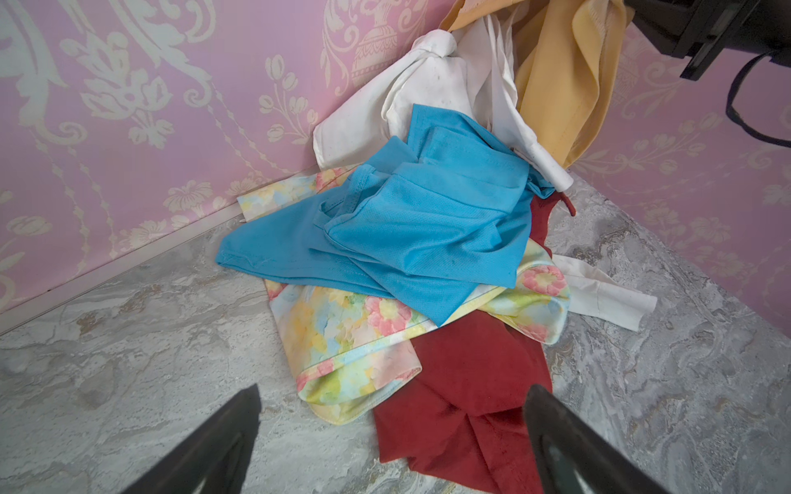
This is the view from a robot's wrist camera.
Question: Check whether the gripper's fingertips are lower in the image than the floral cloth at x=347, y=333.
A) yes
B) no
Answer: A

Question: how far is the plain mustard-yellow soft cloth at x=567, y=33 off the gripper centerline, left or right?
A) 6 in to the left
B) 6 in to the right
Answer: B

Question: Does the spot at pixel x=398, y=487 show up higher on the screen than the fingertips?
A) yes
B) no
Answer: B

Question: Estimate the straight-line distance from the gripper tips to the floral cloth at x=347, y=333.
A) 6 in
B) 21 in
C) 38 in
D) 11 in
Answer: A

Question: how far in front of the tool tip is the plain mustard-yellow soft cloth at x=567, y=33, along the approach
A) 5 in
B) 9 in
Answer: B

